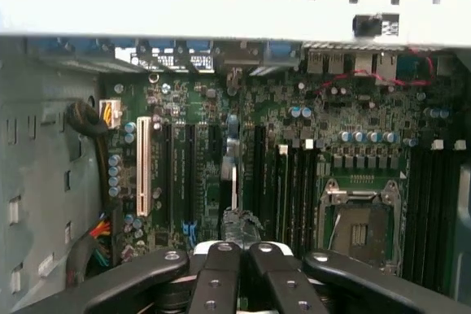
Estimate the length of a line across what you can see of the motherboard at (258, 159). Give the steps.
Physical size ≈ 27.7 cm
Edges: (109, 156), (416, 164)
Size in the image = √((416 − 109)² + (164 − 156)²) = 307 px
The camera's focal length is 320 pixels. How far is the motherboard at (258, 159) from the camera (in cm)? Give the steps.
Distance = focal length × physical size ÷ size in the image = 320 × 27.7 ÷ 307 = 28.9 cm
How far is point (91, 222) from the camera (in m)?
0.273
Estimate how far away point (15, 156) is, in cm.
16.9
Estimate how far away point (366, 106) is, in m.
0.286
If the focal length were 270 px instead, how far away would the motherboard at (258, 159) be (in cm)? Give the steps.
Distance = focal length × physical size ÷ size in the image = 270 × 27.7 ÷ 307 = 24.4 cm
